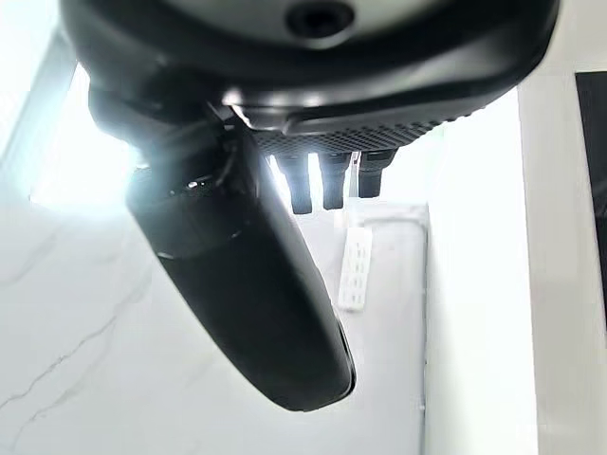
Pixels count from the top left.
Give the depth of pixel [285, 390] relative to the camera. Use centimeters. Tell me briefly. I'd say 8.4 cm.
Give the depth of pixel [565, 289] relative to the camera. Use centimeters. Tell me briefly. I'd say 17.9 cm.
Give the depth of pixel [536, 391] relative to the camera. Use centimeters. Tell me briefly. I'd say 17.2 cm.
Give the depth of pixel [383, 282] relative to the camera. Use centimeters. Tell me briefly. I'd say 71.5 cm.
Give the depth of pixel [226, 271] relative to the camera. Use centimeters. Tell me briefly. I'd say 6.4 cm.
Give the depth of pixel [558, 266] relative to the camera. Use centimeters. Tell me briefly. I'd say 18.4 cm.
Where along the depth axis is pixel [530, 208], counting from the camera? Use centimeters. Tell me briefly. Pixel [530, 208] sits about 20.0 cm away.
